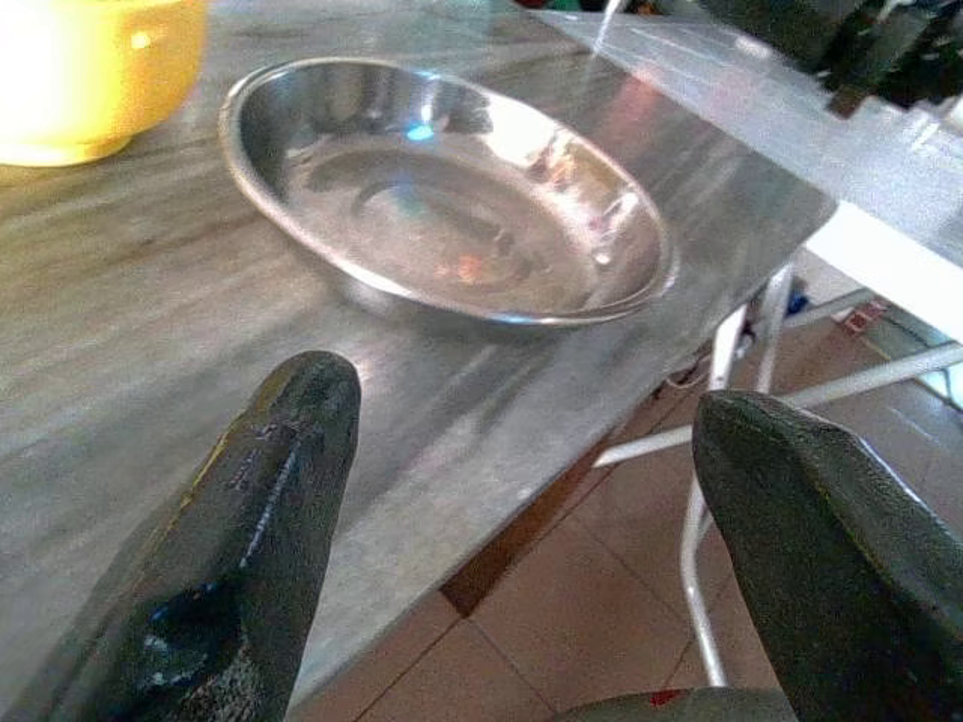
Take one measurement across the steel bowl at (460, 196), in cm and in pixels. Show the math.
True size ~ 16.0 cm
Edges: (224, 140), (669, 246)
Size in the image = sqrt((669 - 224)**2 + (246 - 140)**2) = 457 px
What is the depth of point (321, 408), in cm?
8.2
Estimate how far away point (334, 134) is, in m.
0.239
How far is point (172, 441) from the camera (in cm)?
13.7
